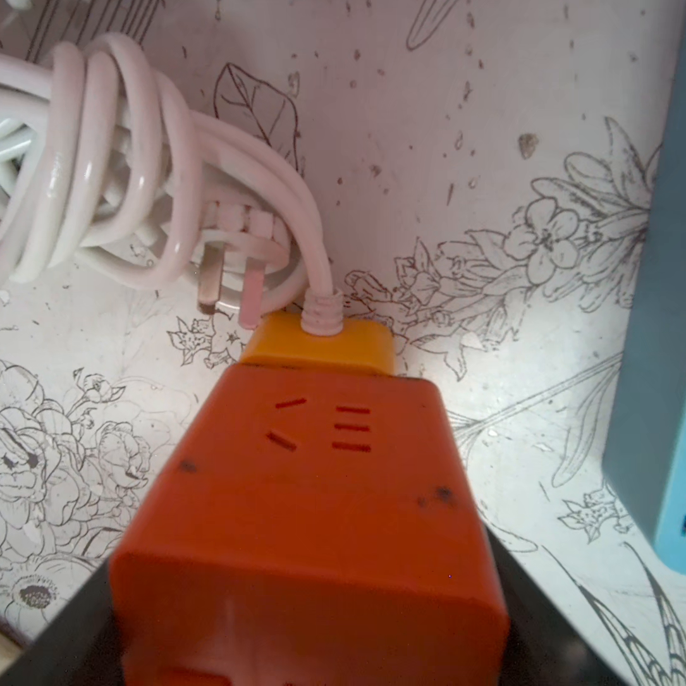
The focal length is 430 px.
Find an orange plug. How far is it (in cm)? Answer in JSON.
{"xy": [301, 563], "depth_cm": 6.5}
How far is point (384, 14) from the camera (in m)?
0.12
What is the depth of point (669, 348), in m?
0.11
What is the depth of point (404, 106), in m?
0.13
